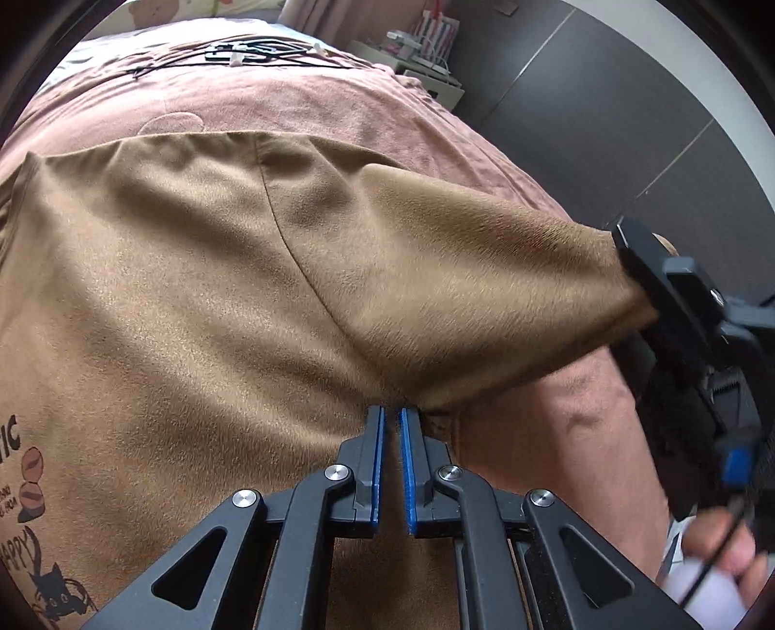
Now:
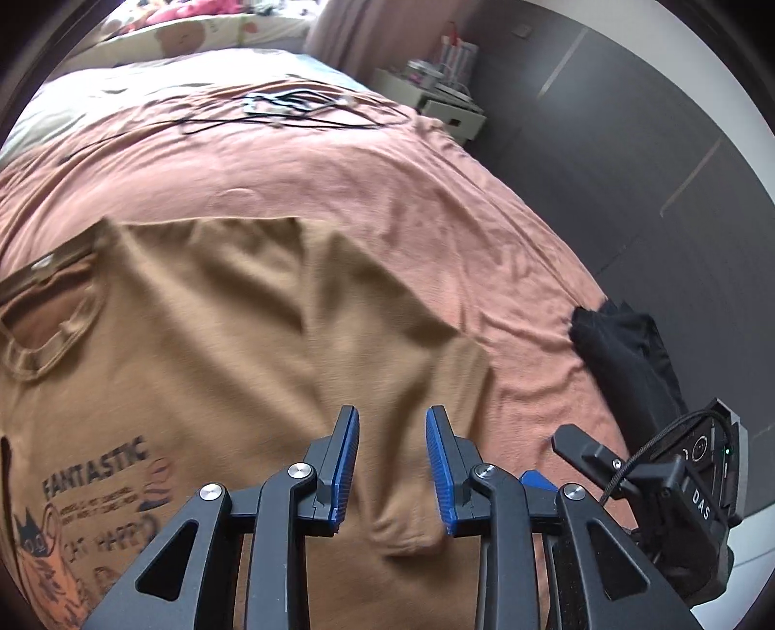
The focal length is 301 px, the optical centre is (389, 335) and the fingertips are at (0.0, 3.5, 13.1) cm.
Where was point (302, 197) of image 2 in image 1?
[250, 118]
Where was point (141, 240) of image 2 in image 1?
[58, 171]
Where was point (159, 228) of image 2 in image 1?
[80, 156]
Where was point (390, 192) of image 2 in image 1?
[359, 116]
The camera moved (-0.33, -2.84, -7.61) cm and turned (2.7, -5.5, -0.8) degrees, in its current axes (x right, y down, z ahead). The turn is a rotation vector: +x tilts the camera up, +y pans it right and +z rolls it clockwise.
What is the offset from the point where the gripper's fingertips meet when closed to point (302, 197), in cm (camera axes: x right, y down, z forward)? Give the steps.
In image 1: (250, 118)
Lens distortion: too large to triangulate
Depth: about 26.0 cm
Right of the camera: about -8.5 cm
Down from the camera: about -13.4 cm
Offset = (right, down, depth) - fingertips = (-8.5, -13.4, 26.0) - (0.0, 3.5, 13.1) = (-8.5, -16.9, 12.9) cm
Between the fingers? no
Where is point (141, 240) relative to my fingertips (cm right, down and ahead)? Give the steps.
In image 1: (58, 171)
Lens distortion: too large to triangulate
Depth: about 17.5 cm
Right of the camera: about -20.6 cm
Down from the camera: about -7.9 cm
Offset = (right, down, depth) - fingertips = (-20.6, -7.9, 17.5) - (0.0, 3.5, 13.1) = (-20.6, -11.4, 4.4) cm
Between the fingers? no
